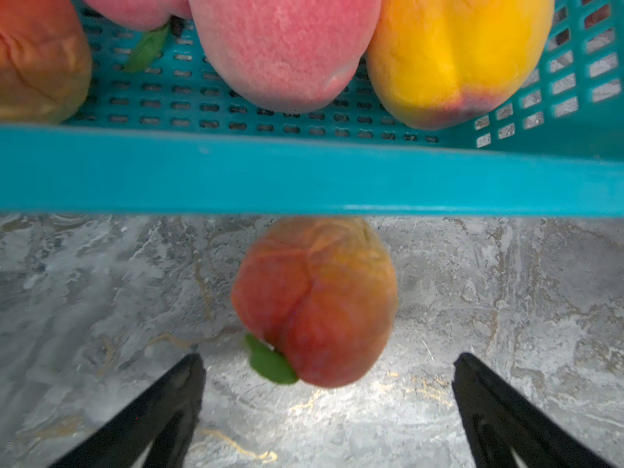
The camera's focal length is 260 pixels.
(1) In the eye-in-hand camera, how far vertically is the leaf at pixel 268,361 from the gripper's approach line in metres? Return JSON. Positive means up.
Solution: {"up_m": 0.011}
(2) What's the lateral misalignment of the teal basket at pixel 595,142 relative to the jaws in metres? Return JSON. Use signs: + is right.
Solution: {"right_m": 0.110}
(3) If we only count the gripper's forward direction, how far is the teal basket from the fingertips in metres? Return JSON.
Solution: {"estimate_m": 0.048}
(4) left/right distance from the fingertips to the leaf at pixel 268,361
Answer in metres. Return JSON. Count right as positive.
Solution: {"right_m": -0.021}
(5) vertical distance from gripper axis to the teal basket (gripper frame) in metres? Return JSON. Count up as positive.
Solution: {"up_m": 0.067}
